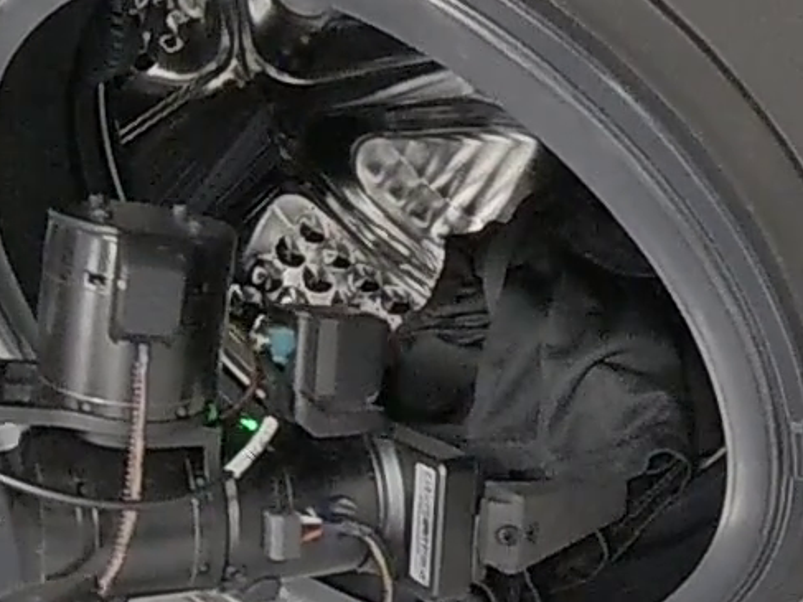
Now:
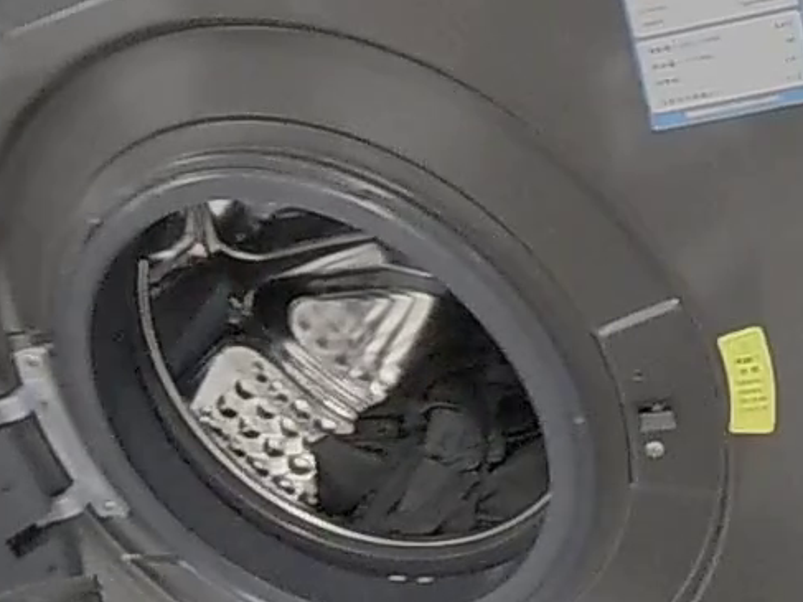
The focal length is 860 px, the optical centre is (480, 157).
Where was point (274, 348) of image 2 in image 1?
[333, 198]
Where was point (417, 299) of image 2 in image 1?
[518, 143]
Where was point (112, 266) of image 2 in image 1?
[12, 80]
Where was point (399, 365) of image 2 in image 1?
[493, 225]
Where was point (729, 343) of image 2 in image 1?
out of view
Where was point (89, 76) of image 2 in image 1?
out of view
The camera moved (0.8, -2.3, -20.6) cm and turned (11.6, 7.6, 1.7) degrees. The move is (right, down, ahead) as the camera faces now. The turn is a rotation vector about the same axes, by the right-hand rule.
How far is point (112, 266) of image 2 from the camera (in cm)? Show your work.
In image 1: (12, 80)
Lens distortion: too large to triangulate
Depth ≈ 45.6 cm
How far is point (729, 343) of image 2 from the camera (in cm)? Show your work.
In image 1: out of view, so can't triangulate
Depth ≈ 35.6 cm
